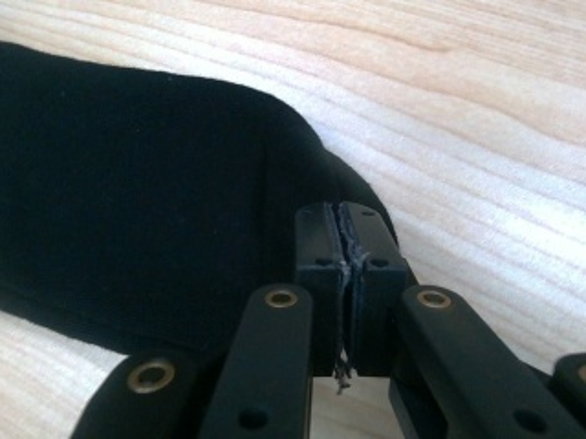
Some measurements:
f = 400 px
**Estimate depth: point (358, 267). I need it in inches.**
about 3.1 inches

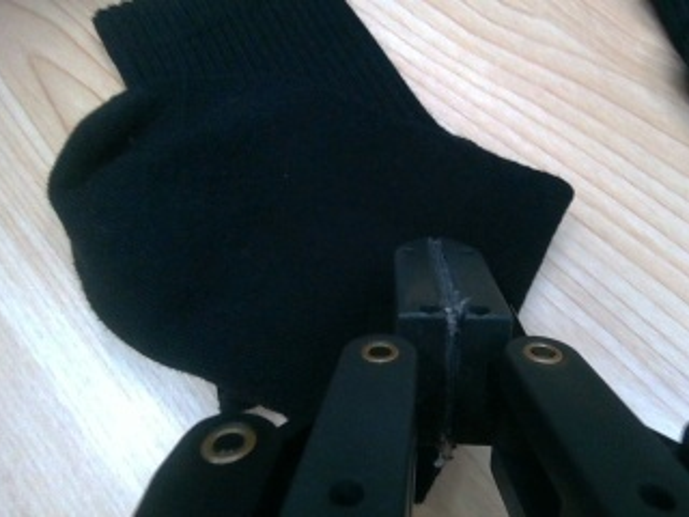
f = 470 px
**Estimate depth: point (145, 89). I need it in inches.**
about 5.0 inches

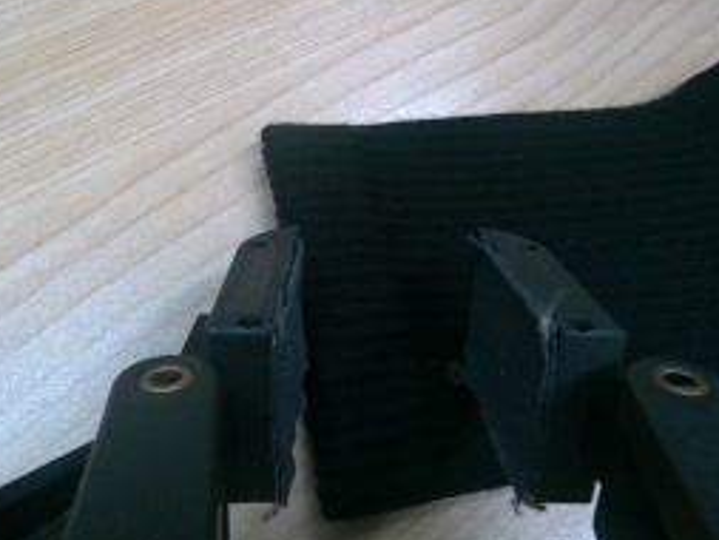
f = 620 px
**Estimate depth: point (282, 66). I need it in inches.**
about 5.5 inches

